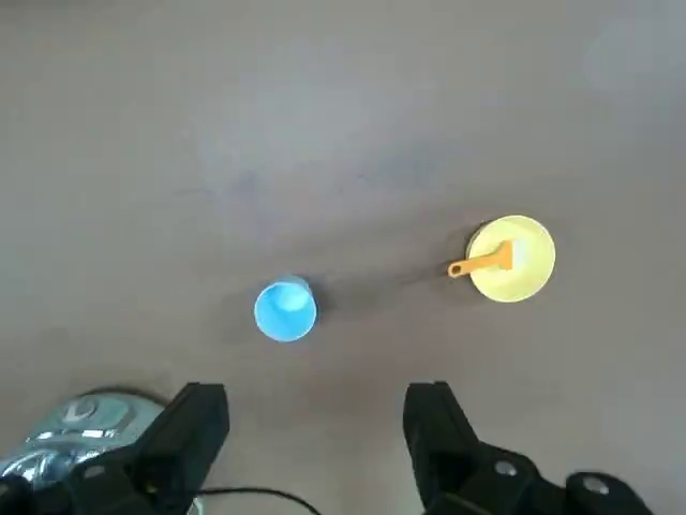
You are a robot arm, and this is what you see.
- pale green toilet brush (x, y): Not in view.
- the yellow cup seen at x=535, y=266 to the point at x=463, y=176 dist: 16 centimeters.
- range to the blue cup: 59 centimeters.
